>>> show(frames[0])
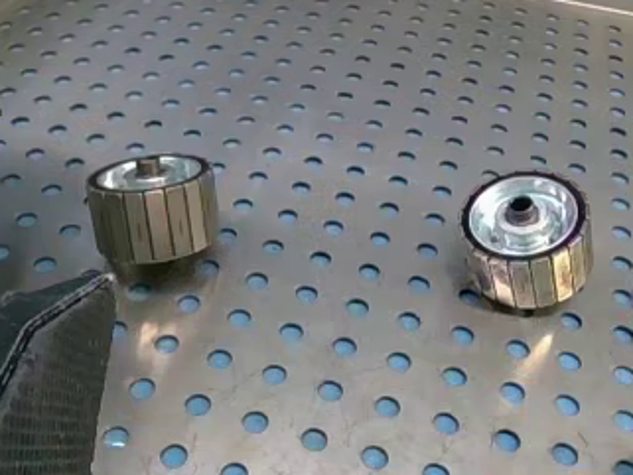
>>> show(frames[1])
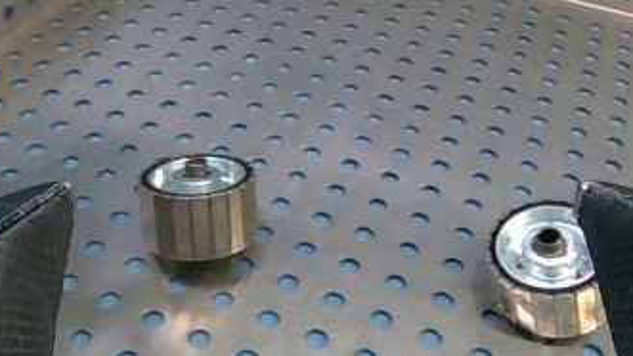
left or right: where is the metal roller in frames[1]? left
